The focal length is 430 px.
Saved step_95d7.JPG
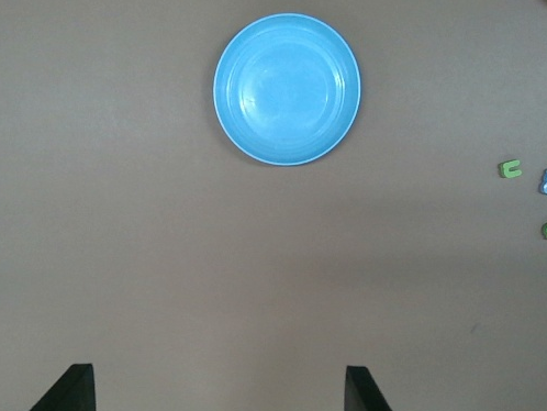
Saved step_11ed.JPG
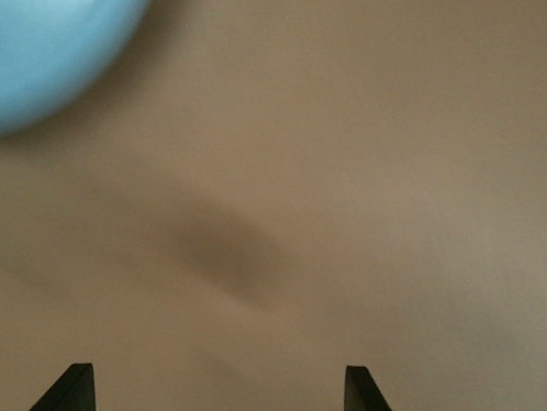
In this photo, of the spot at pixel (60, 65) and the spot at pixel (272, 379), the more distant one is the spot at pixel (272, 379).
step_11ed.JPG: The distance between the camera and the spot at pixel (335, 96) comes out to 198 mm.
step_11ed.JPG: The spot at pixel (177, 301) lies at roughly 209 mm from the camera.
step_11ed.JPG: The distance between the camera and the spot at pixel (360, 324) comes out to 216 mm.
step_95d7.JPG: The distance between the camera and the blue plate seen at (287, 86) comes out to 608 mm.
